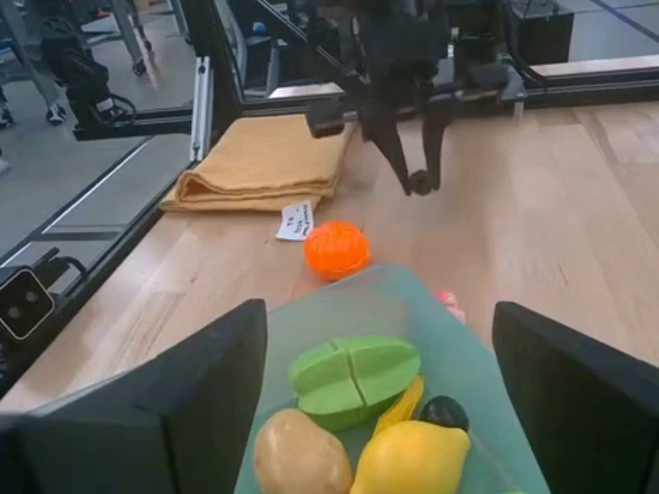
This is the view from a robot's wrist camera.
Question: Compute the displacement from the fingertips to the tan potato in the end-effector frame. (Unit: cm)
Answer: 3.0 centimetres to the left, 11.3 centimetres down, 6.7 centimetres forward.

